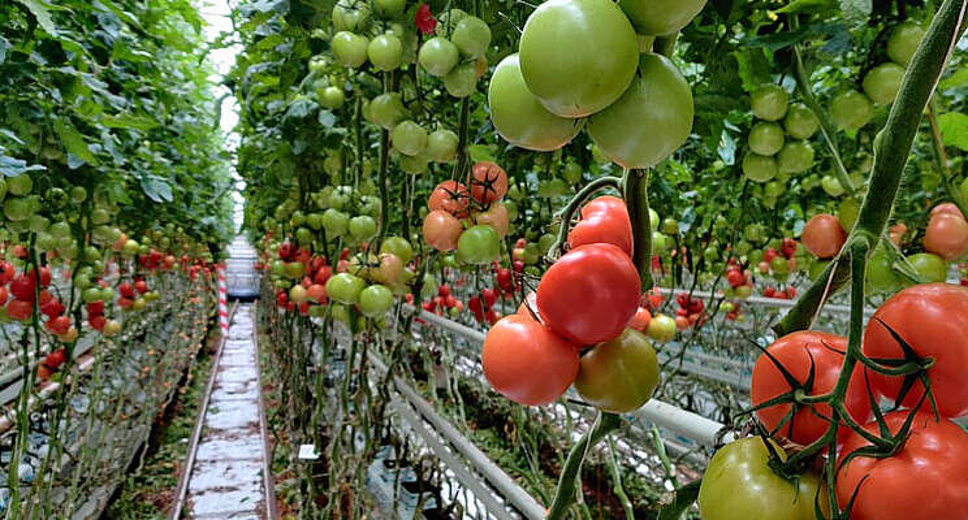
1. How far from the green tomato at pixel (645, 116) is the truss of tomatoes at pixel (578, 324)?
16.7 cm.
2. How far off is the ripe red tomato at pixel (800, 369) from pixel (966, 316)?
9.0 cm.
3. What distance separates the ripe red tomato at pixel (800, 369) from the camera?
40.5 cm.
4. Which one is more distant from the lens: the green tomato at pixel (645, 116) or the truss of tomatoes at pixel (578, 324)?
The truss of tomatoes.
